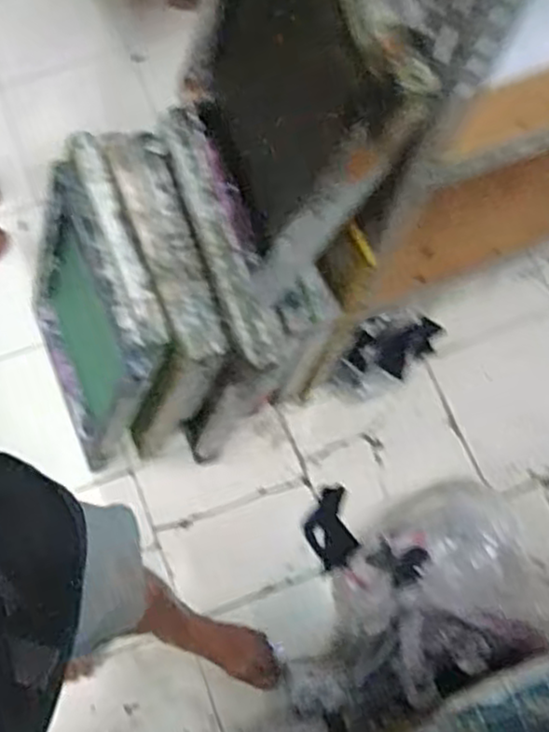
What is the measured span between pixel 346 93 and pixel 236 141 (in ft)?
0.559

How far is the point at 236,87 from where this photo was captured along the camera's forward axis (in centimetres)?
97.3

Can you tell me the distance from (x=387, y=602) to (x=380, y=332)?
0.501 metres

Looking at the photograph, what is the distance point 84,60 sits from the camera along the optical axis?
5.204 feet

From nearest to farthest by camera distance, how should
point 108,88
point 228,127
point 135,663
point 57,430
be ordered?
point 228,127
point 135,663
point 57,430
point 108,88

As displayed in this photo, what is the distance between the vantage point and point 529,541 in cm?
133.6

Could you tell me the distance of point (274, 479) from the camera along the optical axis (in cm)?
137.2

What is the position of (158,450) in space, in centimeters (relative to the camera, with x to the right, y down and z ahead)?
(-21.4, 15.6, 135.2)

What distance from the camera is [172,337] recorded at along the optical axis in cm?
98.2

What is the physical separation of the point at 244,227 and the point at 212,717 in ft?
2.667

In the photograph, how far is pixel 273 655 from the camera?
50.01 inches

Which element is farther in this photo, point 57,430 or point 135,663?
point 57,430

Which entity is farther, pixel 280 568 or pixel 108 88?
pixel 108 88

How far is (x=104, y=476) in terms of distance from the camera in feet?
4.460

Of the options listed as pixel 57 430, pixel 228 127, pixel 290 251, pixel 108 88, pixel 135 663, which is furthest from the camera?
pixel 108 88

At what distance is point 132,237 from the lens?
1040mm

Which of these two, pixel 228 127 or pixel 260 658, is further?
pixel 260 658

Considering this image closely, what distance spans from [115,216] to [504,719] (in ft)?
2.639

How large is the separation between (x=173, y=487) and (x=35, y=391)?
328 mm

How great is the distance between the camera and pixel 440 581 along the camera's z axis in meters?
1.114

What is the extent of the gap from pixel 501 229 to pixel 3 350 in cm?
93.1

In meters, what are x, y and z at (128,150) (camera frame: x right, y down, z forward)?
(-0.210, -0.308, 1.048)

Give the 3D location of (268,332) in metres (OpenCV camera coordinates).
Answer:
(-0.008, -0.043, 0.944)
